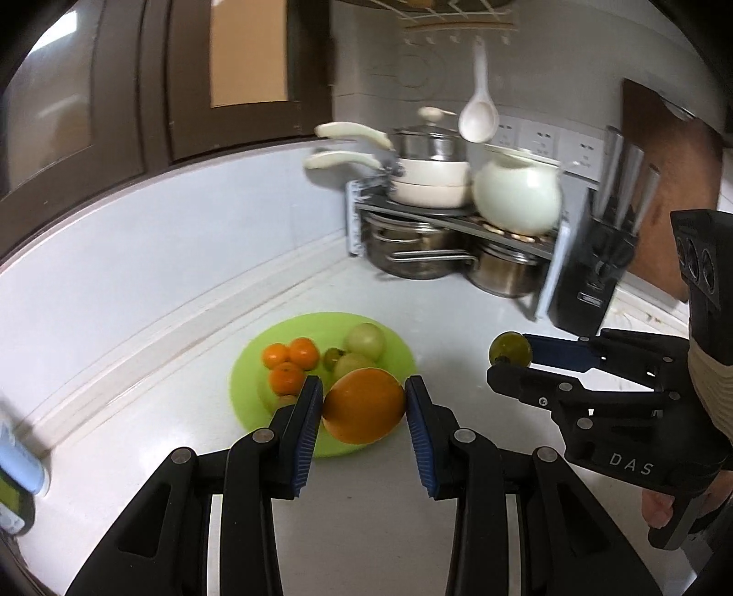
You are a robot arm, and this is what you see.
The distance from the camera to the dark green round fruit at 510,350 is fifteen centimetres.
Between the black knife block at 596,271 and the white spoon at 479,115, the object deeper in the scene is the white spoon.
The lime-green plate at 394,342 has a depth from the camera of thirty-six centimetres.
